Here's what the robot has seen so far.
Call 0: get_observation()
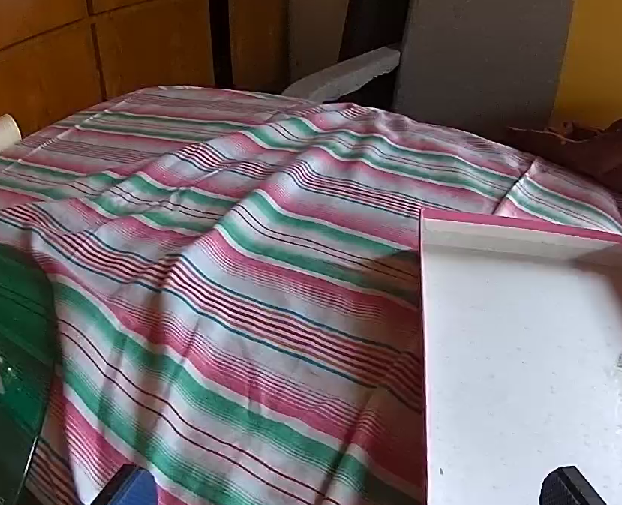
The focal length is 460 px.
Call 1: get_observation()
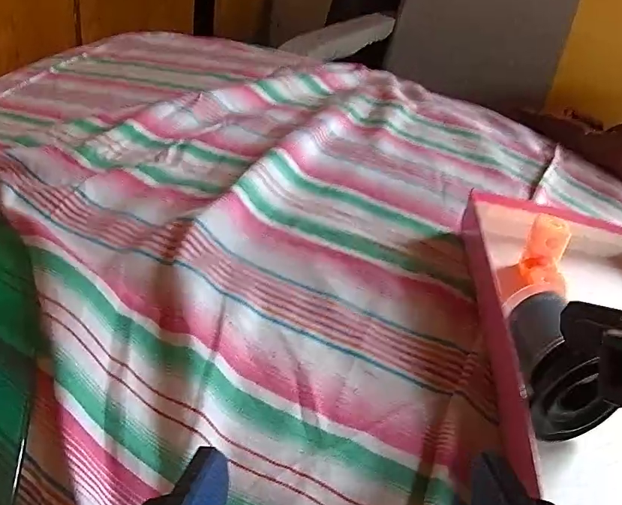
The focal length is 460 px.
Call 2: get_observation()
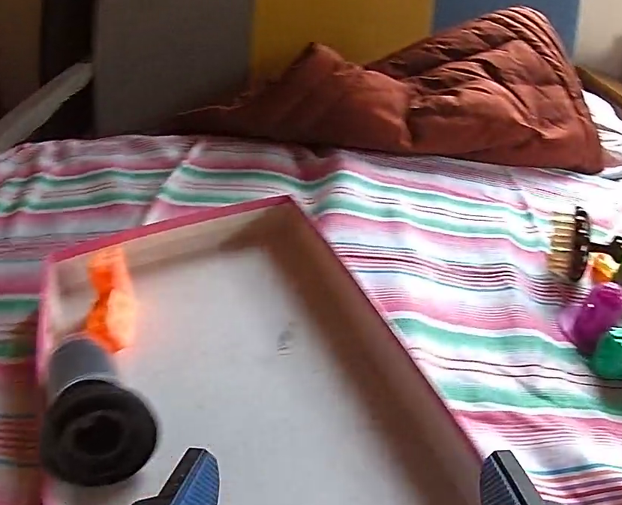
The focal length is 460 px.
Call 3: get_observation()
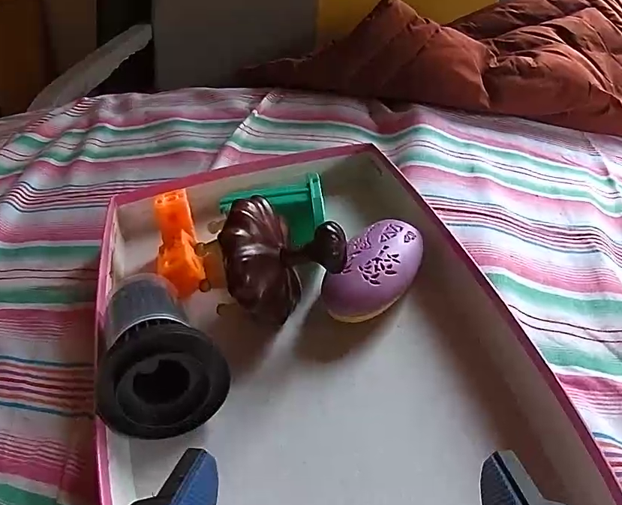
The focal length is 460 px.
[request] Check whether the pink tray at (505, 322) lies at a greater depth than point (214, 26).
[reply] no
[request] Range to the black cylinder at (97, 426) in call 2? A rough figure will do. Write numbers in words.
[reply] seven inches
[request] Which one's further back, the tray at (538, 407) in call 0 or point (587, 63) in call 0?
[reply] point (587, 63) in call 0
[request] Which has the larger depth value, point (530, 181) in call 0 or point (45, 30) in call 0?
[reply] point (45, 30) in call 0
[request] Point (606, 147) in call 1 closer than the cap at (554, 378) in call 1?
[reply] no
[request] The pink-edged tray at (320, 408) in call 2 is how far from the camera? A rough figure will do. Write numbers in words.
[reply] nine inches
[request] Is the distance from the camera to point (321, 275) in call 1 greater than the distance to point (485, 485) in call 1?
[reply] yes
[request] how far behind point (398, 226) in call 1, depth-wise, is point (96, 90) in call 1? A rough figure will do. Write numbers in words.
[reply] seven inches
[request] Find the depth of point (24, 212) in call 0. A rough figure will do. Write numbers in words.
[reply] seventeen inches
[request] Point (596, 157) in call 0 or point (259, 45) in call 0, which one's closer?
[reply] point (596, 157) in call 0
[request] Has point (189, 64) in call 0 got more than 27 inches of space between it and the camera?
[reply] yes
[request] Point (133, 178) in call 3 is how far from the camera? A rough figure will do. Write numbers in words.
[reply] fourteen inches
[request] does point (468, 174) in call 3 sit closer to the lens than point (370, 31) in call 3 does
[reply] yes
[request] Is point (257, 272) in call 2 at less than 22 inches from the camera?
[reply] yes
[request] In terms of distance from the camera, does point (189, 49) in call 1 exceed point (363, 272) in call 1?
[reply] yes
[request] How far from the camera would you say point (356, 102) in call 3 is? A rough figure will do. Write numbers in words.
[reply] eighteen inches
